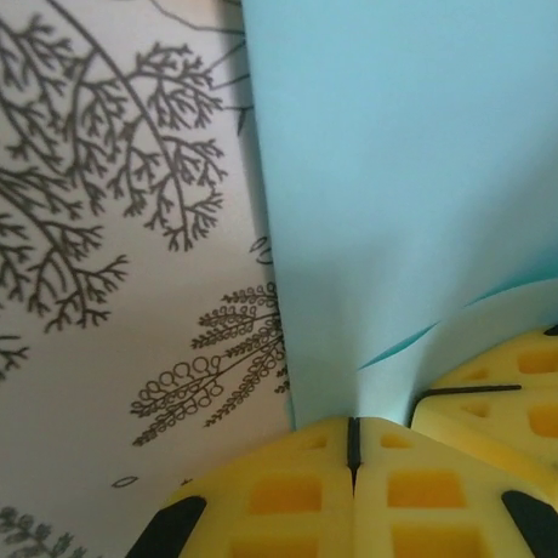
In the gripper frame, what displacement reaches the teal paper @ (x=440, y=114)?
right: 14 mm, up: 61 mm, forward: 10 mm

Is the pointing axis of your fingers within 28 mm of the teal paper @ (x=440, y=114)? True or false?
false

